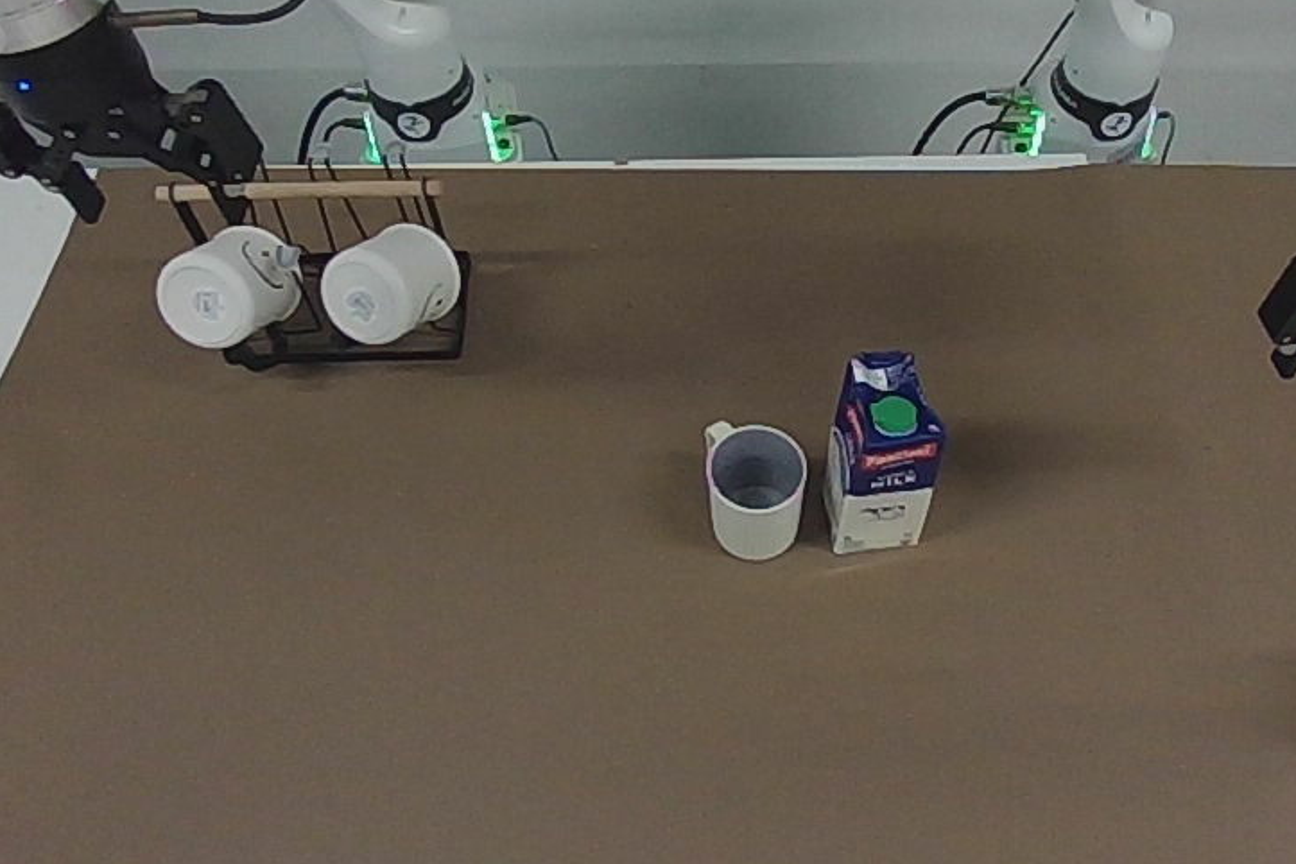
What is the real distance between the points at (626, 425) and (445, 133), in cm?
49.4
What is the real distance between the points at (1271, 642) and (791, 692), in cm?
40.6
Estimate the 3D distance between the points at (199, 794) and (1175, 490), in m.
0.853
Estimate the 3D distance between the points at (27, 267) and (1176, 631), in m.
1.181
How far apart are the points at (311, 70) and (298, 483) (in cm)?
111.1
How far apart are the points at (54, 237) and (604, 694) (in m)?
0.794
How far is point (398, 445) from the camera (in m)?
1.024
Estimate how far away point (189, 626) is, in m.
0.918
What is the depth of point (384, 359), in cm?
107.7
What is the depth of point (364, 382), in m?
1.069
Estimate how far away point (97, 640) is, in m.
0.908
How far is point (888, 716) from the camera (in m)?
0.885
